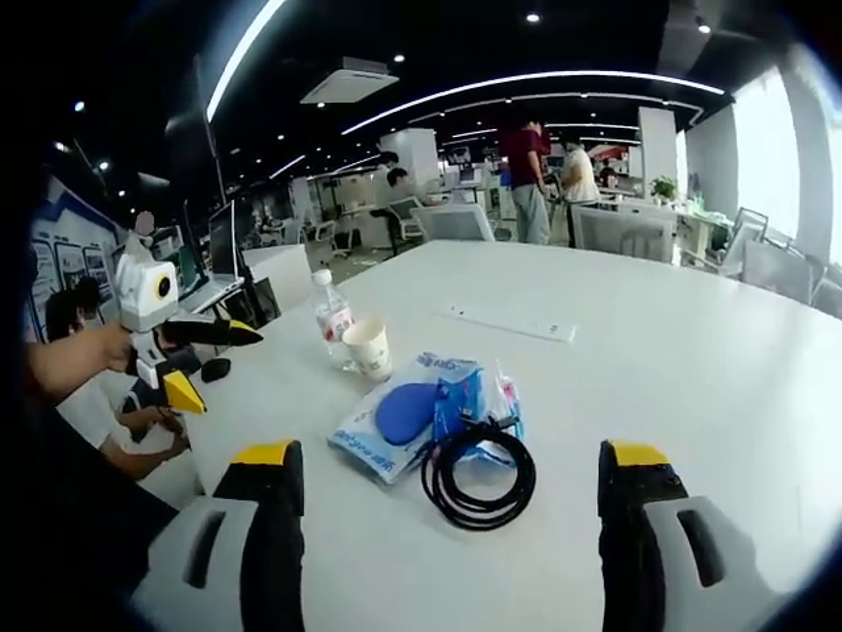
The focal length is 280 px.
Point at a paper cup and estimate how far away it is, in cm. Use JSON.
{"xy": [366, 342], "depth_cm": 39.7}
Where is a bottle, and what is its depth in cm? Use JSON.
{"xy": [334, 319], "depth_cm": 42.6}
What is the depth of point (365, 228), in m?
4.53
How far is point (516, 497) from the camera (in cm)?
23.0
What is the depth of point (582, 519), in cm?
20.5
